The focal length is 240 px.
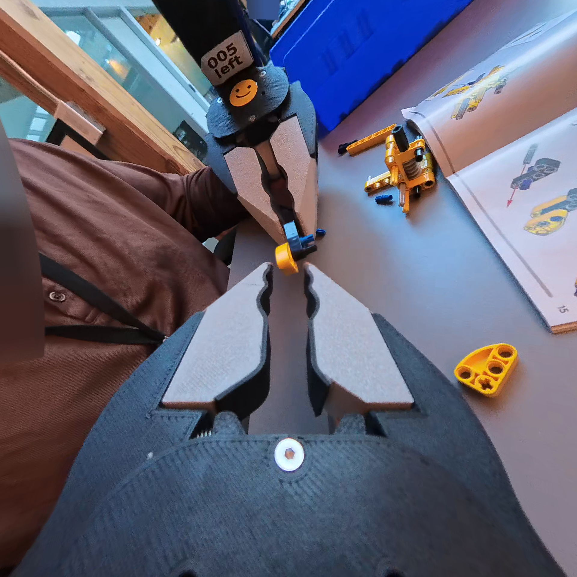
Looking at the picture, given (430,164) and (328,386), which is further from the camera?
(430,164)

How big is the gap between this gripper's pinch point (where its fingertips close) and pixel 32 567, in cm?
13.5

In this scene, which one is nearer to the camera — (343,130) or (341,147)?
(341,147)

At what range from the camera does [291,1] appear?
2264 millimetres

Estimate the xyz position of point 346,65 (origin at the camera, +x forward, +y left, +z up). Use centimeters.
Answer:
(29.1, -6.9, 26.8)

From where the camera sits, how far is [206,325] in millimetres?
89

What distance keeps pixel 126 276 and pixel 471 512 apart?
0.326 metres

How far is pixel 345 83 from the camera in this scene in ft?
0.996

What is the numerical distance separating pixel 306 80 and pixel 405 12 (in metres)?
0.121

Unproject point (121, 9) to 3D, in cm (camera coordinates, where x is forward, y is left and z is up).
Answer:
(353.0, 243.4, 406.9)

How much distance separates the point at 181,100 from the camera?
3991mm

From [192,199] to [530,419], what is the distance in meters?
0.448

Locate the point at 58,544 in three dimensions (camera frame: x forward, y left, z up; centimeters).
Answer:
(4.1, 3.9, -4.4)

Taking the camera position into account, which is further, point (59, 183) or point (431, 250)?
point (59, 183)

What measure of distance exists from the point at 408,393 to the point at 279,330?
14.9cm

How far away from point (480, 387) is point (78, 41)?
5.298 meters

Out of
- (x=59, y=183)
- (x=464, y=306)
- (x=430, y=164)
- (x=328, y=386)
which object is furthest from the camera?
(x=59, y=183)

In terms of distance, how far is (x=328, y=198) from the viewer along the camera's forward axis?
0.868 feet

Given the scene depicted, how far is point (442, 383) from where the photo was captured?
0.069m

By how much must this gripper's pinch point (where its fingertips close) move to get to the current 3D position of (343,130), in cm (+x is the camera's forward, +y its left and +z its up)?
(16.8, -7.3, 19.5)

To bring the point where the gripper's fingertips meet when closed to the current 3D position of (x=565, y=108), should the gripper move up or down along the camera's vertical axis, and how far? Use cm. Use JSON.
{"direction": "up", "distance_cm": 9.1}

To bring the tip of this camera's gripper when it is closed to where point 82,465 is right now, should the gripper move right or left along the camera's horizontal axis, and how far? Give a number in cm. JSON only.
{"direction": "left", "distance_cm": 4.3}

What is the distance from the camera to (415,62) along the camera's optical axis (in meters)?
0.286

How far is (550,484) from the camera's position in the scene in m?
0.083

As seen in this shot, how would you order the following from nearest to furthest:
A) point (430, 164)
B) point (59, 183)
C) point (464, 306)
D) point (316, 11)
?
point (464, 306)
point (430, 164)
point (59, 183)
point (316, 11)

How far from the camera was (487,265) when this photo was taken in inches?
5.13

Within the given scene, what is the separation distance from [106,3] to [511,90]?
562.0cm
